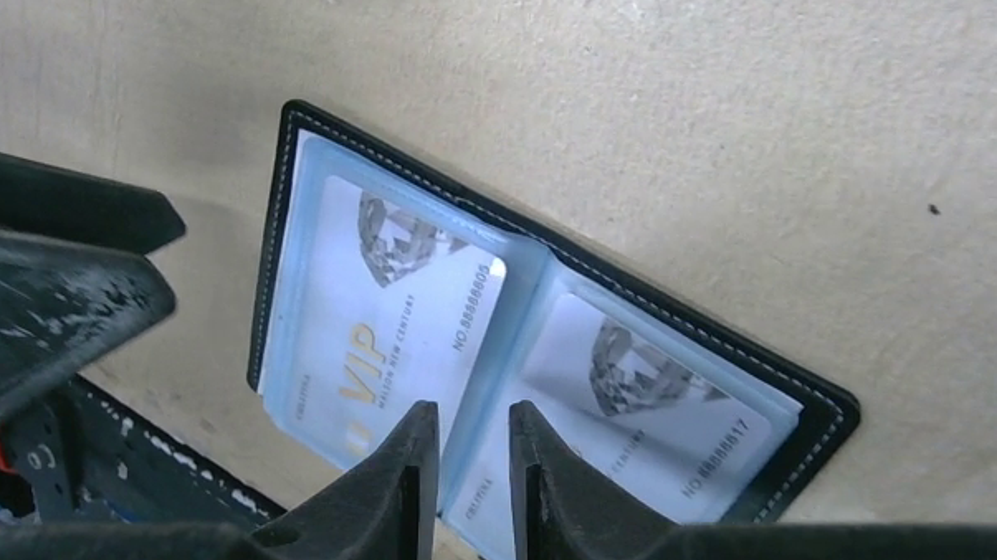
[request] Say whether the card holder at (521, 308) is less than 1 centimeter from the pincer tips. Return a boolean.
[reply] false
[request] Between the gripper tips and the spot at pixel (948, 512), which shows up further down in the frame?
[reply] the spot at pixel (948, 512)
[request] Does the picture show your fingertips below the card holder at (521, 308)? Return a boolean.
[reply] true
